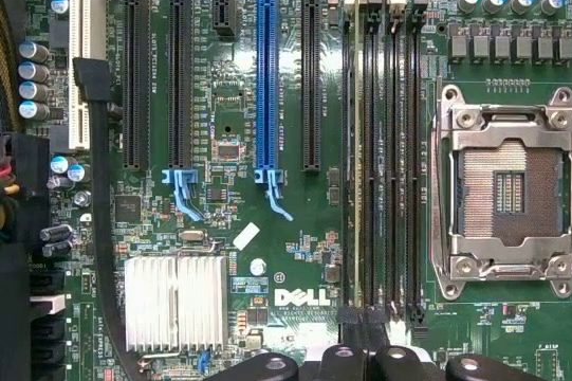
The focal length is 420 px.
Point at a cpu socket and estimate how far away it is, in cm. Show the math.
Pixel: (505, 168)
Edge pixels: (506, 105), (509, 279)
Apparent size = √((509 - 506)² + (279 - 105)²) = 174 px
Real size ≈ 8.3 cm
Depth = focal length × real size / apparent size = 420 × 8.3 / 174 = 20.0 cm
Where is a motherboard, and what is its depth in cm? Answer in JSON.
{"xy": [346, 121], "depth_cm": 19.9}
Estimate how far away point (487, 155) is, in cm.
20.0
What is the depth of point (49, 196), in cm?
19.6
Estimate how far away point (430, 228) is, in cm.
20.0
